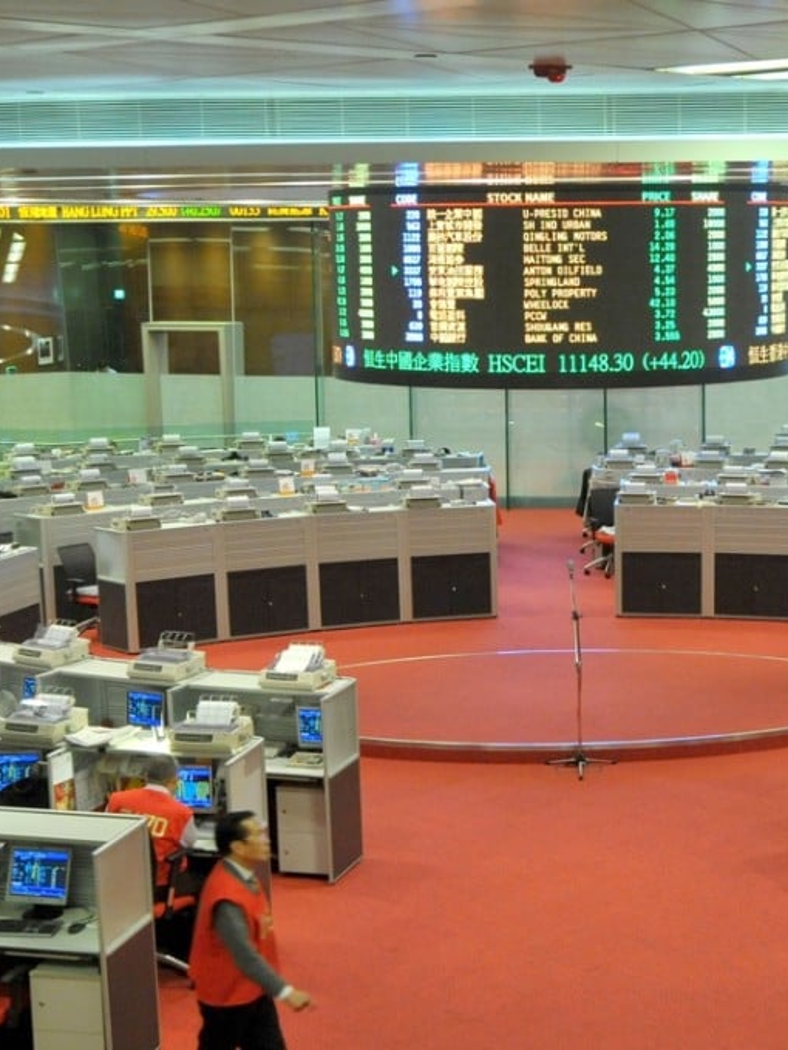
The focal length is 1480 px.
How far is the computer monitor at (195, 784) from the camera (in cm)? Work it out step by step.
Opposite edges: (197, 763), (197, 811)
True size ≈ 26.5 cm
Apparent size = 811 − 763 = 48 px
Distance = focal length × true size / apparent size = 1480 × 26.5 / 48 = 817.1 cm
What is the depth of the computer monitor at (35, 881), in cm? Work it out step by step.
Opposite edges: (7, 877), (71, 877)
True size ≈ 28.4 cm
Apparent size = 71 − 7 = 64 px
Distance = focal length × true size / apparent size = 1480 × 28.4 / 64 = 656.8 cm
